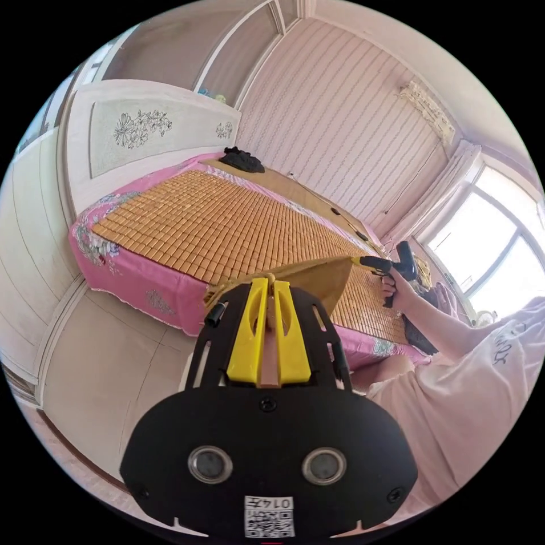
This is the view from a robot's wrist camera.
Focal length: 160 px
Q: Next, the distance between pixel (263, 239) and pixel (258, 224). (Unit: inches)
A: About 4.6 in
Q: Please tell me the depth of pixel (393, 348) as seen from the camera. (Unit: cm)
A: About 64.0 cm
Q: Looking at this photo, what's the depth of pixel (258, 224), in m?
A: About 0.784 m
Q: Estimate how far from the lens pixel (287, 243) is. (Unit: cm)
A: About 79.0 cm
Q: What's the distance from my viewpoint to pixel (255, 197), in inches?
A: About 40.2 in
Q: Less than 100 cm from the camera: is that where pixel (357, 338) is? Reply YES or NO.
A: YES
